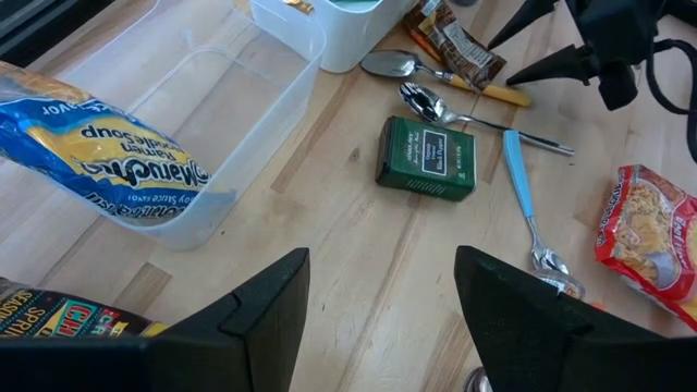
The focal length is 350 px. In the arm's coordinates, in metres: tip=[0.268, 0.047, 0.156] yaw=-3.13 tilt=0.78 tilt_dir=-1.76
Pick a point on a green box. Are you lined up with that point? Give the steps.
Green box: at (427, 152)
Going straight down, the gripper lands at: (322, 314)
Gap right in the picture ≈ 0.084 m
Gap up in the picture ≈ 0.130 m
Picture right, in the arm's axes = (cos(yaw), sin(yaw)) = (cos(-3.13), sin(-3.13)) = (-1.000, -0.012)
Picture up, in the arm's axes = (-sin(yaw), cos(yaw)) = (0.012, -1.000)
Move = gap right × picture right + gap up × picture up = 0.084 × (-1.000, -0.012) + 0.130 × (0.012, -1.000) = (-0.082, -0.131) m
Goal = tip + move = (0.268, 0.047) + (-0.082, -0.131) = (0.186, -0.084) m
Length of the move = √((-0.082)² + (-0.131)²) = 0.155 m
Lined up (within 0.02 m)? 0.155 ≥ 0.02, so no
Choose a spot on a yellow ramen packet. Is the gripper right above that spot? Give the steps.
Yellow ramen packet: at (71, 137)
Going straight down, the gripper lands at: (322, 314)
Gap right in the picture ≈ -0.143 m
Gap up in the picture ≈ 0.075 m
Picture right, in the arm's axes = (cos(yaw), sin(yaw)) = (cos(-3.13), sin(-3.13)) = (-1.000, -0.012)
Picture up, in the arm's axes = (-sin(yaw), cos(yaw)) = (0.012, -1.000)
Move = gap right × picture right + gap up × picture up = -0.143 × (-1.000, -0.012) + 0.075 × (0.012, -1.000) = (0.144, -0.073) m
Goal = tip + move = (0.268, 0.047) + (0.144, -0.073) = (0.412, -0.026) m
Length of the move = √(0.144² + (-0.073)²) = 0.161 m
Lined up (within 0.02 m)? 0.161 ≥ 0.02, so no
